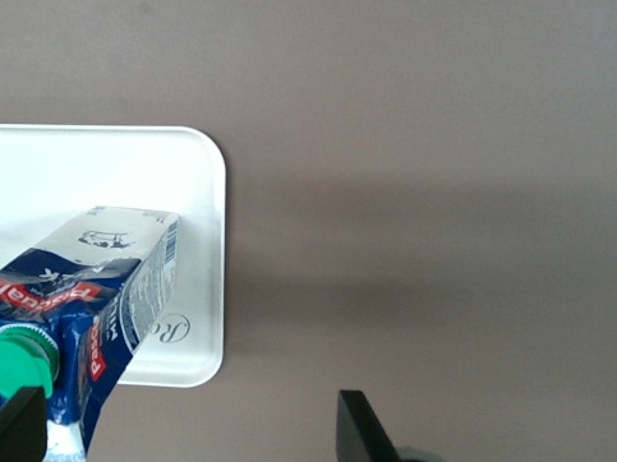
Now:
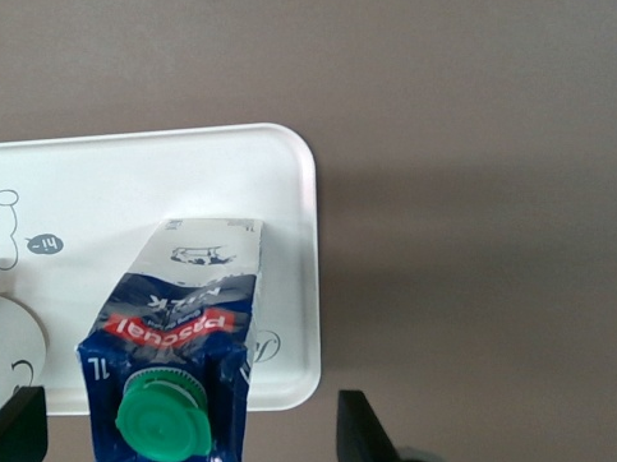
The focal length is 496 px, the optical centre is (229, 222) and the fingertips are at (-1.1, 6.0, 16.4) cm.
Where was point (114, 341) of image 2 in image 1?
out of view
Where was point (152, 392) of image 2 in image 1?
[10, 343]
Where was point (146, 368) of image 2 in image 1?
[10, 323]
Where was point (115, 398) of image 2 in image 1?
out of view
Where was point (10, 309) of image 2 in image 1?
out of view
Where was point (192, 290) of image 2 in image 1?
[84, 267]
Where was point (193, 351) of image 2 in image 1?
[52, 314]
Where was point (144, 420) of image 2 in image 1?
[2, 365]
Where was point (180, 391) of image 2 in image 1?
[33, 344]
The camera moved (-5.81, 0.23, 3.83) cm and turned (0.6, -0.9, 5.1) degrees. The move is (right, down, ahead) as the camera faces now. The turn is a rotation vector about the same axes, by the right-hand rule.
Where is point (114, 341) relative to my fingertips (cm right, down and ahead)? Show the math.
In image 1: out of view, so can't triangulate
Estimated depth ~ 18.8 cm
Right of the camera = (x - centre x) * depth / focal length = (114 - 229) * 18.8 / 496 = -4.4 cm
Down from the camera = (y - centre y) * depth / focal length = (341 - 222) * 18.8 / 496 = 4.5 cm
Offset = (right, down, depth) - fingertips = (-4.4, 4.5, 18.8) - (-1.1, 6.0, 16.4) = (-3.3, -1.5, 2.4) cm
Between the fingers? no
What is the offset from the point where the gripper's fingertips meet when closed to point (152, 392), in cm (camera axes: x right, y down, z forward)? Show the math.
In image 1: (10, 343)
Lens distortion: small
Without the rotation = (10, 343) rotated by (-0.6, 0.9, -5.1) degrees = (30, 366)
Shift in x = 30 - 152 = -122 px
Pixels from centre = 30 - 229 = -199 px
Depth = (focal length * move right - pixels from centre * move ahead) / shift = (496 * (-5.81) - (-199) * 3.83) / (-122) = (-2881.76 - (-762.17)) / (-122) = -2119.59 / (-122) = 17.4 cm
Right of the camera = (x - centre x) * depth / focal length = (152 - 229) * 17.4 / 496 = -2.7 cm
Down from the camera = (y - centre y) * depth / focal length = (392 - 222) * 17.4 / 496 = 6.0 cm
Offset = (right, down, depth) - fingertips = (-2.7, 6.0, 17.4) - (-1.1, 6.0, 16.4) = (-1.6, 0.0, 1.0) cm
Between the fingers? maybe
